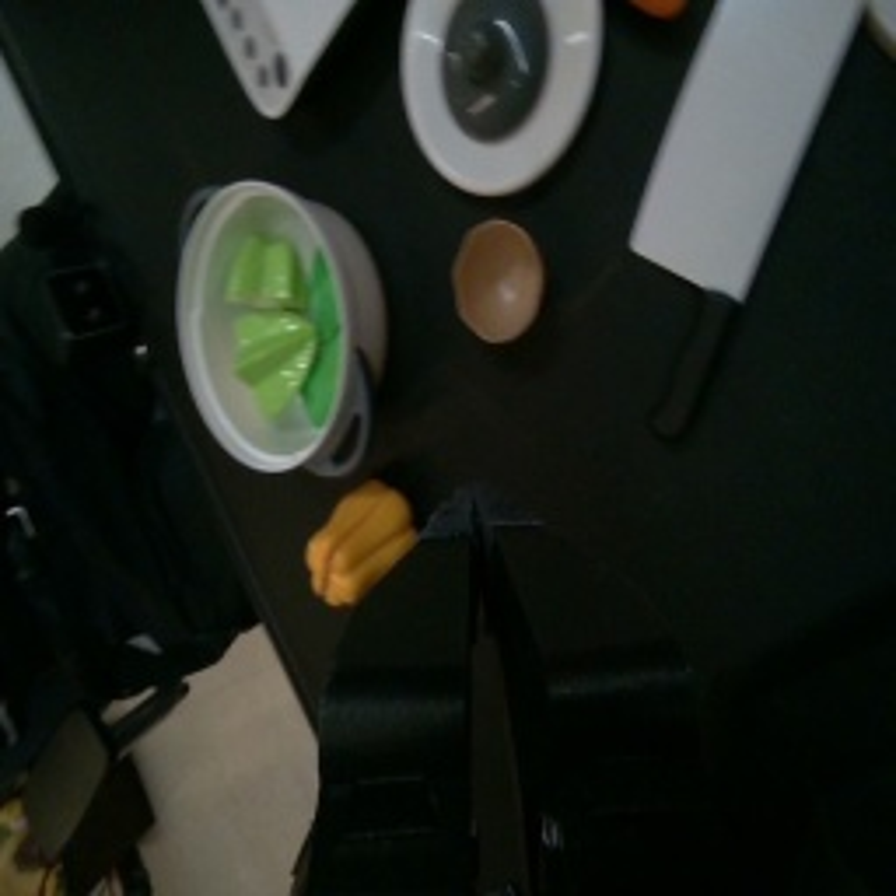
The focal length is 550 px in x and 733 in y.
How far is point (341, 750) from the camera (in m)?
0.071
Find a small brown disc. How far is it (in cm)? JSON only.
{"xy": [502, 281], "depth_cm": 28.0}
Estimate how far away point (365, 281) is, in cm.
30.1
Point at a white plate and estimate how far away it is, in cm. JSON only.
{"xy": [502, 85], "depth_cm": 26.7}
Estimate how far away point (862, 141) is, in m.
0.222
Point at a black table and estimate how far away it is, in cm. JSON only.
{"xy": [698, 526], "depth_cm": 27.0}
